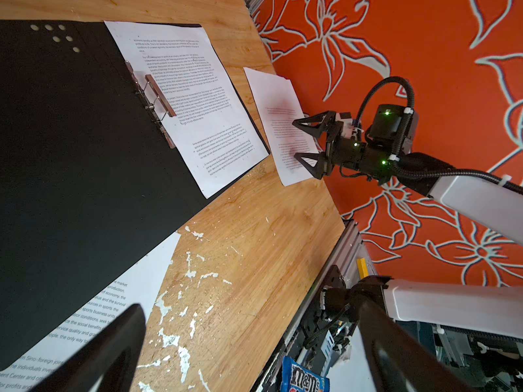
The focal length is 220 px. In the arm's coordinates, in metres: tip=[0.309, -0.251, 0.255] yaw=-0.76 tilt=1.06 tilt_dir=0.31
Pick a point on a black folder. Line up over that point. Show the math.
Black folder: pixel (63, 186)
Where the gripper would land: (117, 299)
Gap right in the picture ≈ -0.078 m
Gap up in the picture ≈ 0.113 m
Picture right, in the arm's axes = (cos(yaw), sin(yaw)) = (cos(-0.76), sin(-0.76)) = (0.725, -0.689)
Picture up, in the arm's axes = (-sin(yaw), cos(yaw)) = (0.689, 0.725)
Move = gap right × picture right + gap up × picture up = -0.078 × (0.725, -0.689) + 0.113 × (0.689, 0.725) = (0.021, 0.136) m
Goal = tip + move = (0.309, -0.251) + (0.021, 0.136) = (0.330, -0.115) m
Length of the move = √(0.021² + 0.136²) = 0.138 m
Lined up already (within 0.02 m)? 0.138 ≥ 0.02, so no
